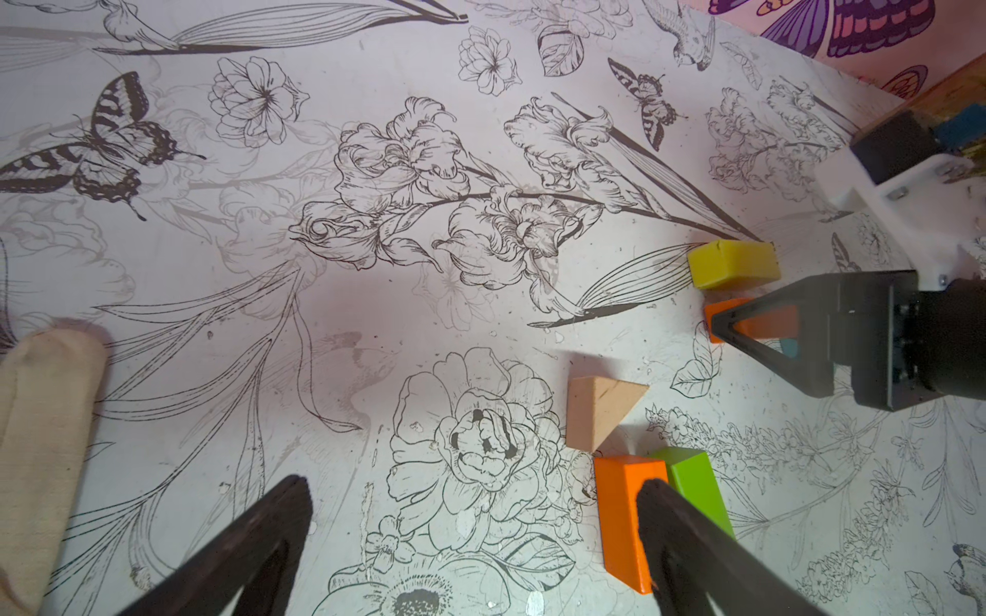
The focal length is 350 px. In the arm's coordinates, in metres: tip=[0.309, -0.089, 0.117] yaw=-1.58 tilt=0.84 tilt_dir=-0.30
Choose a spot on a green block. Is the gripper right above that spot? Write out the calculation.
Green block: pixel (689, 467)
Spot straight below the gripper: (420, 462)
Error right in the image ≈ 0.157 m
Error up in the image ≈ -0.006 m
Image right, in the arm's axes = (cos(yaw), sin(yaw)) = (cos(-1.58), sin(-1.58)) = (-0.009, -1.000)
Image up, in the arm's axes = (-sin(yaw), cos(yaw)) = (1.000, -0.009)
Move = error right · image right + error up · image up = 0.157 · (-0.009, -1.000) + (-0.006) · (1.000, -0.009) = (-0.007, -0.157) m
Target = tip + move = (0.309, -0.089) + (-0.007, -0.157) = (0.302, -0.246) m
Distance to move = √((-0.007)² + (-0.157)²) = 0.157 m
Lined up (within 0.02 m)? 0.157 ≥ 0.02, so no
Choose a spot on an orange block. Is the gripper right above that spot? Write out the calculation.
Orange block: pixel (621, 473)
Spot straight below the gripper: (420, 462)
Error right in the image ≈ 0.111 m
Error up in the image ≈ -0.007 m
Image right, in the arm's axes = (cos(yaw), sin(yaw)) = (cos(-1.58), sin(-1.58)) = (-0.009, -1.000)
Image up, in the arm's axes = (-sin(yaw), cos(yaw)) = (1.000, -0.009)
Move = error right · image right + error up · image up = 0.111 · (-0.009, -1.000) + (-0.007) · (1.000, -0.009) = (-0.008, -0.111) m
Target = tip + move = (0.309, -0.089) + (-0.008, -0.111) = (0.301, -0.200) m
Distance to move = √((-0.008)² + (-0.111)²) = 0.111 m
Lined up (within 0.02 m)? 0.111 ≥ 0.02, so no
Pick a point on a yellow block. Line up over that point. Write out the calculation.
Yellow block: pixel (731, 264)
Spot straight below the gripper: (420, 462)
Error right in the image ≈ 0.228 m
Error up in the image ≈ 0.126 m
Image right, in the arm's axes = (cos(yaw), sin(yaw)) = (cos(-1.58), sin(-1.58)) = (-0.009, -1.000)
Image up, in the arm's axes = (-sin(yaw), cos(yaw)) = (1.000, -0.009)
Move = error right · image right + error up · image up = 0.228 · (-0.009, -1.000) + 0.126 · (1.000, -0.009) = (0.124, -0.229) m
Target = tip + move = (0.309, -0.089) + (0.124, -0.229) = (0.433, -0.318) m
Distance to move = √(0.124² + (-0.229)²) = 0.260 m
Lined up before moving (within 0.02 m)? 0.260 ≥ 0.02, so no
